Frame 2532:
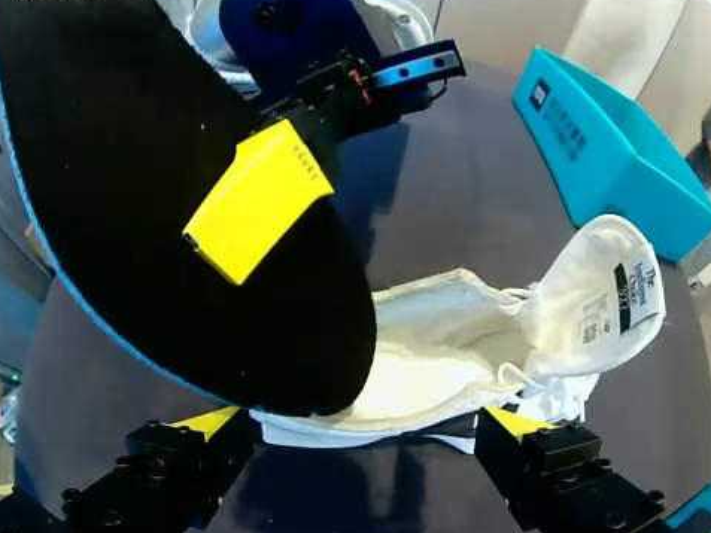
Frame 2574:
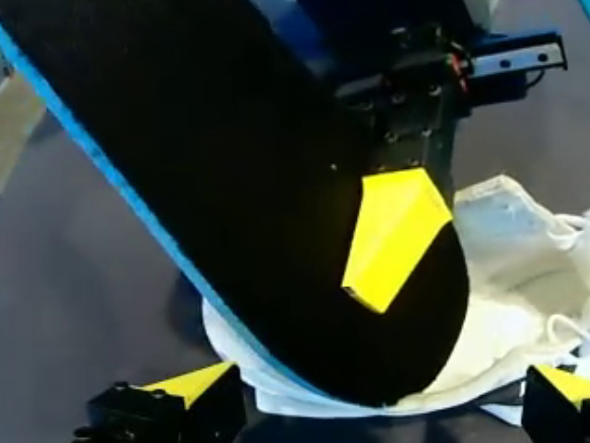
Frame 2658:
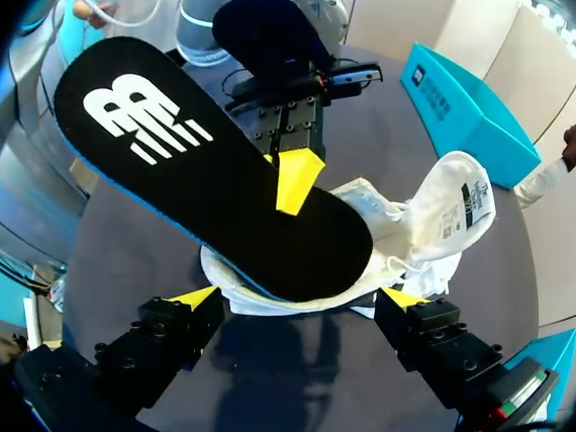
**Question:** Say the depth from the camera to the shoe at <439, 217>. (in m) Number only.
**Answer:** 0.14

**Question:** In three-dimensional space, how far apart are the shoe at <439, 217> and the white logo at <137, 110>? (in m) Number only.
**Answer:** 0.20

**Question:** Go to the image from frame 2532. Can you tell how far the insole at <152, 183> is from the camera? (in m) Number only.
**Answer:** 0.06

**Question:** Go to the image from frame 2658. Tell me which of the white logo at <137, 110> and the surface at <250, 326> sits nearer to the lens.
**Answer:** white logo at <137, 110>

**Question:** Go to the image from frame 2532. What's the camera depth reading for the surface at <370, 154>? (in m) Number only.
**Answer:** 0.37

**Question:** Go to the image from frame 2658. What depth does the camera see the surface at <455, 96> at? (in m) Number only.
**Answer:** 0.26

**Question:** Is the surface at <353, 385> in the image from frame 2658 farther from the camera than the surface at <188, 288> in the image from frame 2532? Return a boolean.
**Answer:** true

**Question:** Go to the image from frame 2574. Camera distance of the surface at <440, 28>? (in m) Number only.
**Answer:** 0.13

